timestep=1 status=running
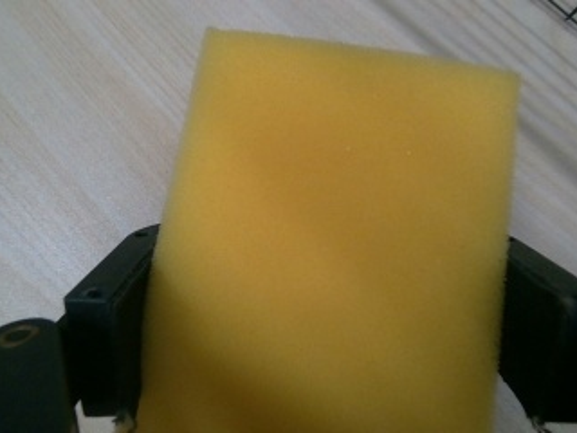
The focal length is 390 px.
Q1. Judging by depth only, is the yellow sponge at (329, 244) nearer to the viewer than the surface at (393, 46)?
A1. yes

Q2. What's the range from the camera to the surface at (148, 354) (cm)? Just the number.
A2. 7.4

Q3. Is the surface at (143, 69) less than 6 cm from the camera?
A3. no

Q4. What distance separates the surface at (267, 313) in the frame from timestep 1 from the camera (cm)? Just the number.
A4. 7.1

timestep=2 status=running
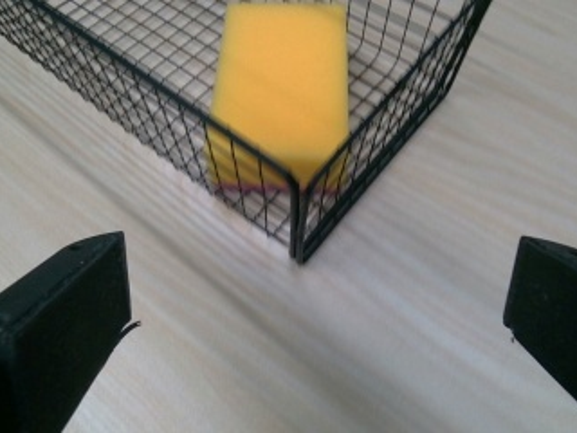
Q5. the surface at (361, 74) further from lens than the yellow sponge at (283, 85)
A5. yes

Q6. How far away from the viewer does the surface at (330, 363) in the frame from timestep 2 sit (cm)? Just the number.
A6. 17.2

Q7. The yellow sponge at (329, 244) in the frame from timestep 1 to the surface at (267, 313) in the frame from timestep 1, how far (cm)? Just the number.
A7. 1.7

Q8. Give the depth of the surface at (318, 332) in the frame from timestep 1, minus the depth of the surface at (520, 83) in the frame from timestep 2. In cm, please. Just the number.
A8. -17.6

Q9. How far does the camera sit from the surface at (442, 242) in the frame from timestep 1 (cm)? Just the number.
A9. 7.3

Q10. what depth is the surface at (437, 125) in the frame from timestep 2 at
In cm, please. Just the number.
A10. 23.0

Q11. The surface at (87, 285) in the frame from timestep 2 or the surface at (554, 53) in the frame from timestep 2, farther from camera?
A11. surface at (554, 53) in the frame from timestep 2

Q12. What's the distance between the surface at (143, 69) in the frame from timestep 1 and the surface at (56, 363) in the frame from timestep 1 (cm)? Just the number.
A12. 9.6

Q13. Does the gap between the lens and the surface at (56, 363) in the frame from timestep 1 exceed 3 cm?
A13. yes

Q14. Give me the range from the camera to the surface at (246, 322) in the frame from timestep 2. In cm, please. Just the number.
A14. 17.9

